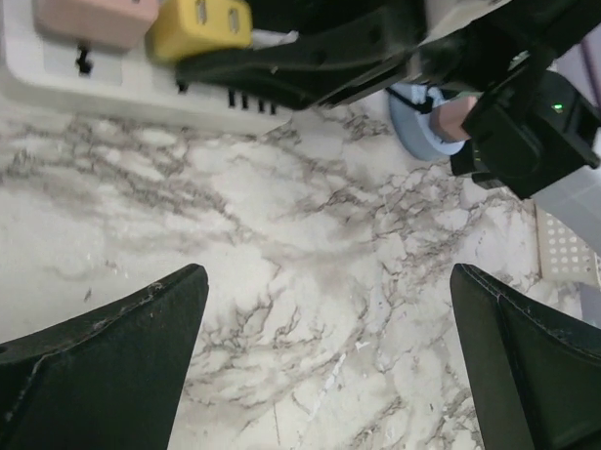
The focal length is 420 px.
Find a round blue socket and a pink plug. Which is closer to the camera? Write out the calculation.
Round blue socket: at (425, 146), depth ≈ 43.7 cm
Pink plug: at (101, 13), depth ≈ 18.7 cm
Comparison: 18.7 < 43.7
Closer to the camera: pink plug
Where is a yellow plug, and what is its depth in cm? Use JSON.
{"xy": [204, 18], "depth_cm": 21.0}
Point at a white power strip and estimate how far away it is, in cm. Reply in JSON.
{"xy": [126, 89], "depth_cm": 22.4}
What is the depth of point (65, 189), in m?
0.22
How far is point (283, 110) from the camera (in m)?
0.30
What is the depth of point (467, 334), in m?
0.13
